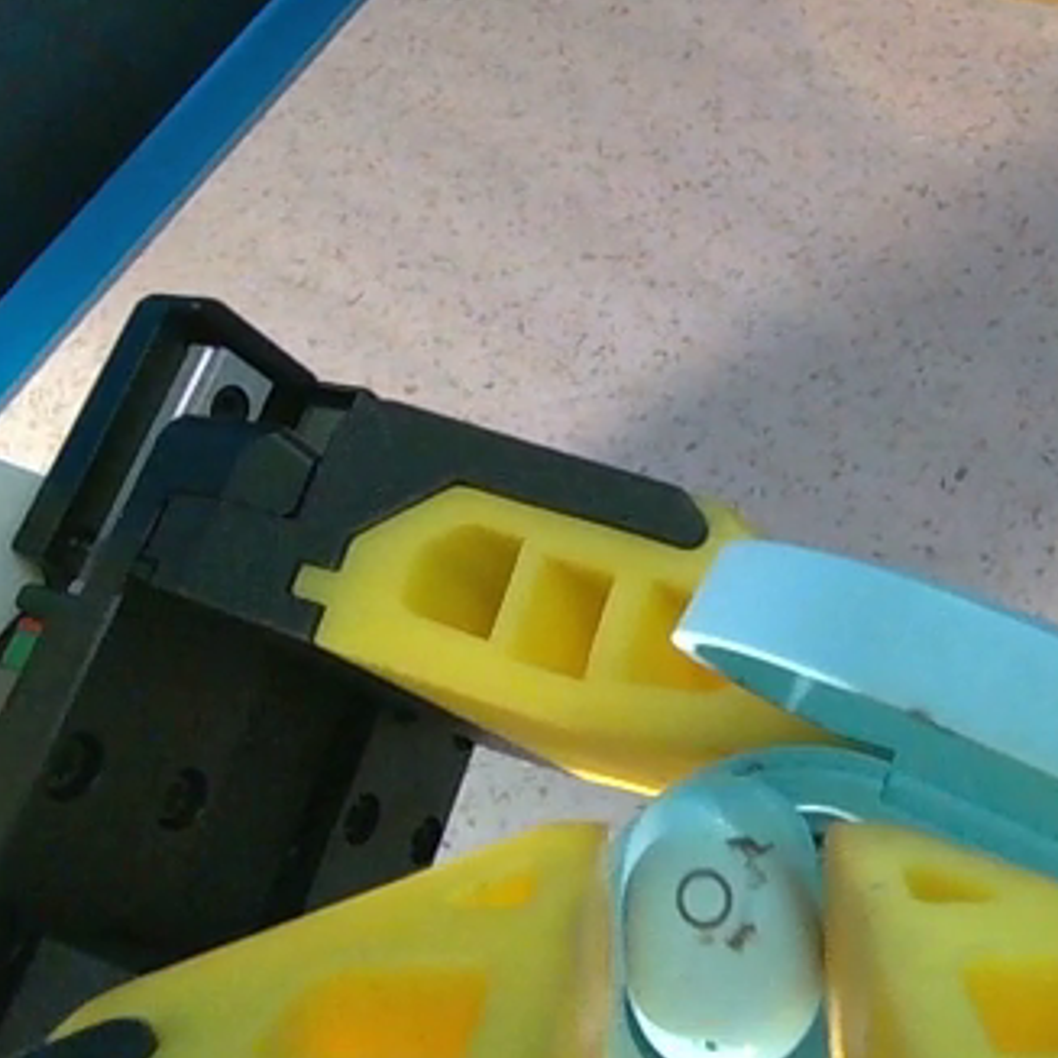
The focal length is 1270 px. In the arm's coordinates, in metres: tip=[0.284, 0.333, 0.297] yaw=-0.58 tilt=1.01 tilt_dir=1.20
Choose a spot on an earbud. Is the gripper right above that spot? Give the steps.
Earbud: at (713, 936)
Where the gripper would land: (755, 907)
Offset right in the image ≈ -0.003 m
Offset up in the image ≈ -0.002 m
Image right, in the arm's axes = (cos(yaw), sin(yaw)) = (cos(-0.58), sin(-0.58)) = (0.836, -0.548)
Image up, in the arm's axes = (-sin(yaw), cos(yaw)) = (0.548, 0.836)
Move = offset right × image right + offset up × image up = -0.003 × (0.836, -0.548) + (-0.002) × (0.548, 0.836) = (-0.004, 0.000) m
Target = tip + move = (0.284, 0.333) + (-0.004, 0.000) = (0.280, 0.333) m
Length of the move = √((-0.004)² + 0.000²) = 0.004 m
Lined up (within 0.02 m)? 0.004 < 0.02, so yes
